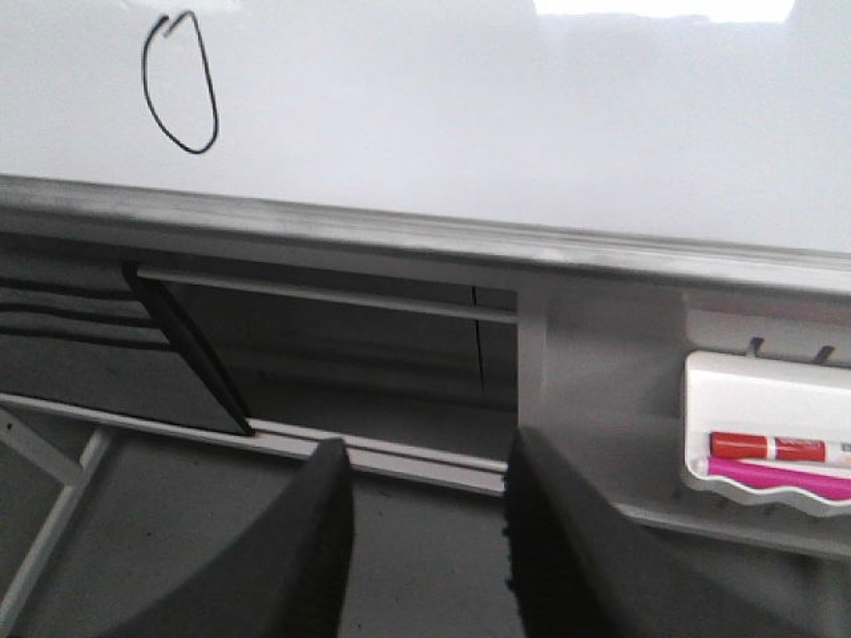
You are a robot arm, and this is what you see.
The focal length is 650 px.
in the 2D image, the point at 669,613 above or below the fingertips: below
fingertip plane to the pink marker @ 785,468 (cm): 23.4
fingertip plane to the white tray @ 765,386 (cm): 27.3
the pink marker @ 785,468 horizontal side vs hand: right
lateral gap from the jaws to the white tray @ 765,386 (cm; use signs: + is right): +21.7
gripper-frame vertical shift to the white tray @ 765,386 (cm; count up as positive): -12.5
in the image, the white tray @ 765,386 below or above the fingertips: above
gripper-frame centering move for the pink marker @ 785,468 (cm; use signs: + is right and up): [+21.6, -16.0]
